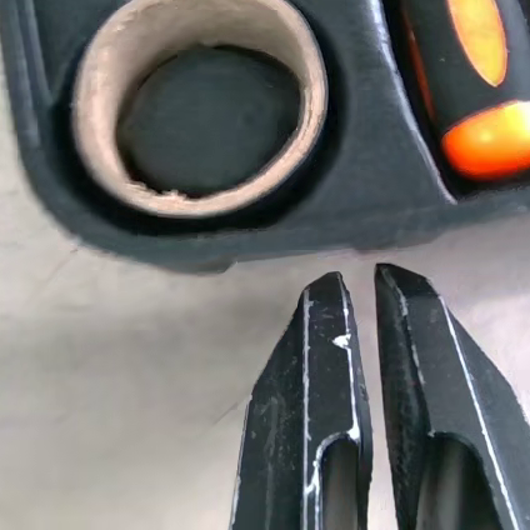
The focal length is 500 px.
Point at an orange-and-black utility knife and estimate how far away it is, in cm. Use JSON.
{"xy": [474, 58], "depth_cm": 10.0}
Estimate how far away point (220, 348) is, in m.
0.106
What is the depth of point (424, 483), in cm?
6.2
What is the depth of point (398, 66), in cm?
10.6
